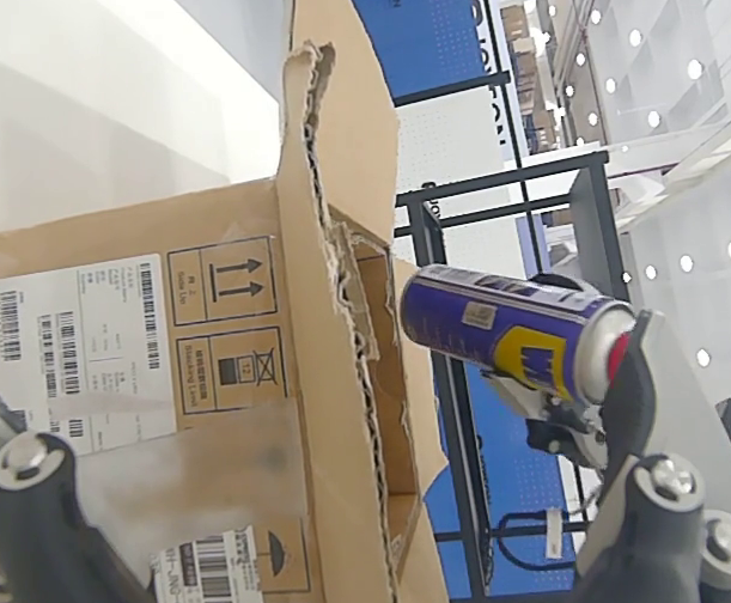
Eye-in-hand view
- Which is further into the scene, point column 29, row 101 or point column 518, row 263?
Options: point column 29, row 101 | point column 518, row 263
- point column 518, row 263
- Looking at this photo, is point column 290, row 560 farther from the camera than point column 627, row 207?
Options: Yes | No
- No
- Roughly how far is point column 440, row 148 from point column 219, row 585 in the actual scene?
Options: 226 cm | 322 cm | 460 cm | 158 cm
- 322 cm
- So is point column 219, row 585 further from the camera than 40 cm, would you say?
Options: No | Yes
- No
